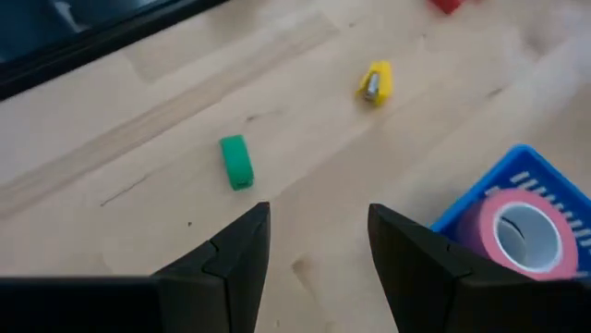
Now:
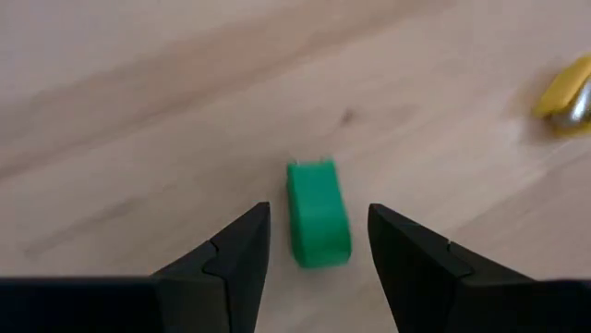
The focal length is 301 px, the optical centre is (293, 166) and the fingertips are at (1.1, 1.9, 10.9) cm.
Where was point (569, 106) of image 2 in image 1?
[366, 88]
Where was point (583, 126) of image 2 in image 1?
[378, 98]
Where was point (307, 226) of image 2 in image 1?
[231, 171]
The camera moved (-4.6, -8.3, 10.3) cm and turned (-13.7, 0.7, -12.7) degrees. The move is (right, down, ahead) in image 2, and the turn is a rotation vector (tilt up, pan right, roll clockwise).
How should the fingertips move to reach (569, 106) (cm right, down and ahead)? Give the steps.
Same point in image 1: (366, 88)
Lens distortion: small
Corrected for the turn = (366, 88) rotated by (13.7, -0.7, 12.7) degrees = (394, 26)
Disparity in x = 394 - 569 = -175 px
Pixels from centre = 394 - 293 = 101 px
Depth = (focal length × move right - pixels from centre × move ahead) / disparity = (301 × (-4.6) - 101 × 10.3) / (-175) = (-1384.6 - 1040.3) / (-175) = -2424.9 / (-175) = 13.9 cm
Right of the camera ≈ 12.9 cm
Down from the camera ≈ -2.8 cm
From the fingertips = (right, down, depth) - fingertips = (12.9, -2.8, 13.9) - (1.1, 1.9, 10.9) = (11.8, -4.7, 3.0) cm
Between the fingers? no
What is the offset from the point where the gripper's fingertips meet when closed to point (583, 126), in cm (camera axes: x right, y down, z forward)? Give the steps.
Same point in image 1: (378, 98)
Lens distortion: small
Corrected for the turn = (378, 98) rotated by (13.7, -0.7, 12.7) degrees = (403, 40)
Disparity in x = 403 - 583 = -180 px
Pixels from centre = 403 - 293 = 110 px
Depth = (focal length × move right - pixels from centre × move ahead) / disparity = (301 × (-4.6) - 110 × 10.3) / (-180) = (-1384.6 - 1133) / (-180) = -2517.6 / (-180) = 14.0 cm
Right of the camera = (x - centre x) × depth / focal length = (583 - 293) × 14.0 / 301 = 13.5 cm
Down from the camera = (y - centre y) × depth / focal length = (126 - 166) × 14.0 / 301 = -1.9 cm
From the fingertips = (right, down, depth) - fingertips = (13.5, -1.9, 14.0) - (1.1, 1.9, 10.9) = (12.4, -3.8, 3.1) cm
Between the fingers? no
